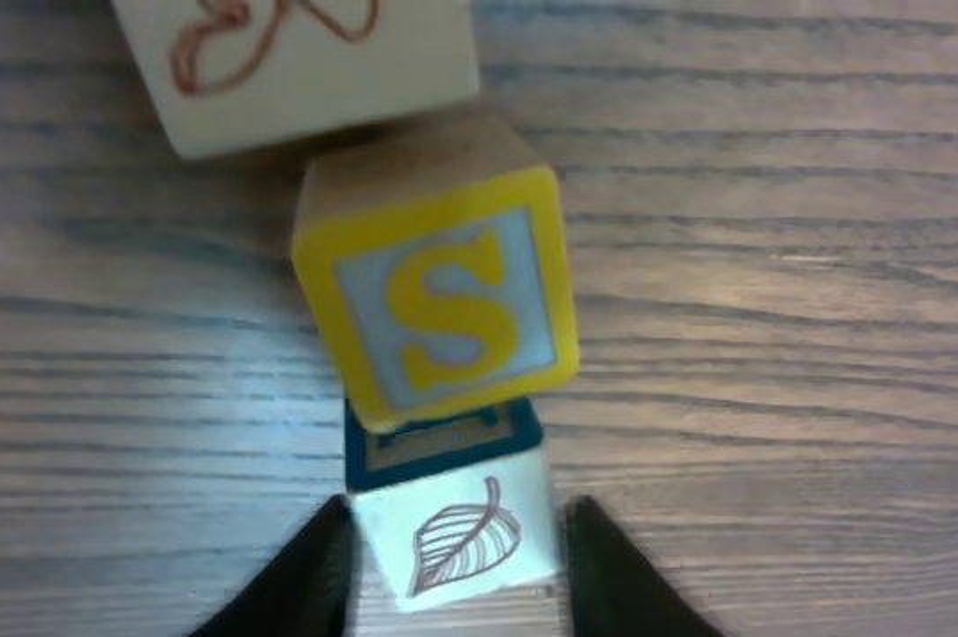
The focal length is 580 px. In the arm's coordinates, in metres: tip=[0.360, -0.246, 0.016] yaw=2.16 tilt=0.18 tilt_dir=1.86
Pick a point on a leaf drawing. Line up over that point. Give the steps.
Leaf drawing: pixel (456, 536)
Spot straight below the gripper: (448, 525)
Offset right in the picture ≈ 0.000 m
Offset up in the picture ≈ 0.005 m
Picture right, in the arm's axes = (cos(yaw), sin(yaw)) = (cos(2.16), sin(2.16)) = (-0.556, 0.831)
Picture up, in the arm's axes = (-sin(yaw), cos(yaw)) = (-0.831, -0.556)
Move = offset right × picture right + offset up × picture up = 0.000 × (-0.556, 0.831) + 0.005 × (-0.831, -0.556) = (-0.004, -0.003) m
Target = tip + move = (0.360, -0.246) + (-0.004, -0.003) = (0.356, -0.249) m
Length of the move = √((-0.004)² + (-0.003)²) = 0.005 m
Already lined up (within 0.02 m)? 0.005 < 0.02, so yes
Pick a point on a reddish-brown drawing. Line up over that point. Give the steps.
Reddish-brown drawing: pixel (184, 64)
Spot straight below the gripper: (448, 525)
Offset right in the picture ≈ -0.026 m
Offset up in the picture ≈ 0.071 m
Picture right, in the arm's axes = (cos(yaw), sin(yaw)) = (cos(2.16), sin(2.16)) = (-0.556, 0.831)
Picture up, in the arm's axes = (-sin(yaw), cos(yaw)) = (-0.831, -0.556)
Move = offset right × picture right + offset up × picture up = -0.026 × (-0.556, 0.831) + 0.071 × (-0.831, -0.556) = (-0.045, -0.061) m
Target = tip + move = (0.360, -0.246) + (-0.045, -0.061) = (0.315, -0.307) m
Length of the move = √((-0.045)² + (-0.061)²) = 0.076 m
Already lined up (within 0.02 m)? 0.076 ≥ 0.02, so no
